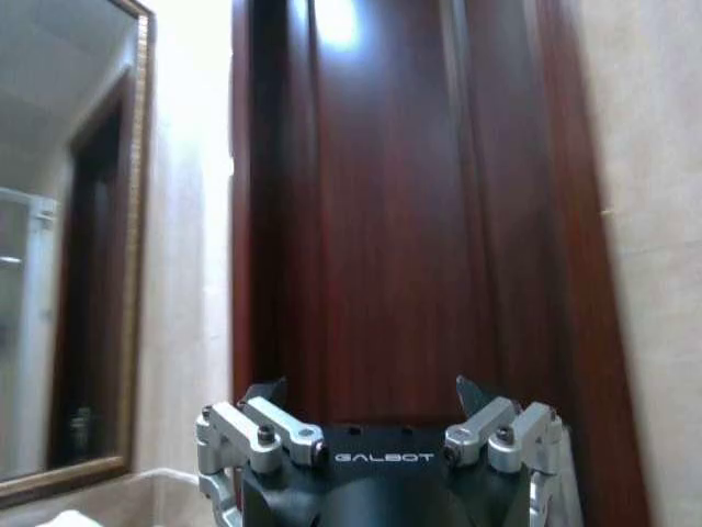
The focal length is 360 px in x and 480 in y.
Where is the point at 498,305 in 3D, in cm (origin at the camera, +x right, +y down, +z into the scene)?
(22.3, 4.8, 56.2)

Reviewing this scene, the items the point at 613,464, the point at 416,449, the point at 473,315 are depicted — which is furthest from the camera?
the point at 473,315

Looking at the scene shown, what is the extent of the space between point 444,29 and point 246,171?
487 millimetres

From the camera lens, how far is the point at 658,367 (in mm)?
360

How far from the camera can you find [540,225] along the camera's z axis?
1.673ft

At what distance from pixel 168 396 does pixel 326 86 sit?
791mm

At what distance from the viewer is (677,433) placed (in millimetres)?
346

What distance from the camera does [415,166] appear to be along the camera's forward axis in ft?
2.195

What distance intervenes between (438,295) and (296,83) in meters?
0.532

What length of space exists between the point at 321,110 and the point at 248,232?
0.882ft

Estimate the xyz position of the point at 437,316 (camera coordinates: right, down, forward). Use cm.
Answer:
(14.1, 6.7, 62.7)

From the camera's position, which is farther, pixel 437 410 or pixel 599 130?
pixel 437 410

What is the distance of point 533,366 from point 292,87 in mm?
706

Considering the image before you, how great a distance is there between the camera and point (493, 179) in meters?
0.574

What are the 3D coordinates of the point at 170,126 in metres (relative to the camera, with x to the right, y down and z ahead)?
(-0.531, -0.295, 1.016)

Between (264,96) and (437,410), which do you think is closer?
(437,410)

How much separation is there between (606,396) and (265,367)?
2.094 feet

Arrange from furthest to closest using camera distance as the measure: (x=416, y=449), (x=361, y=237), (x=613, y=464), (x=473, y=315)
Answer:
(x=361, y=237), (x=473, y=315), (x=613, y=464), (x=416, y=449)

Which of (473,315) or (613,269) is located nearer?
(613,269)

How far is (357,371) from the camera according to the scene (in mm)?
725

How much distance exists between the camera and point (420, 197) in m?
0.658

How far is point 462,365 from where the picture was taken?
598mm

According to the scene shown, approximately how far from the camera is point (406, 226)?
0.675 metres
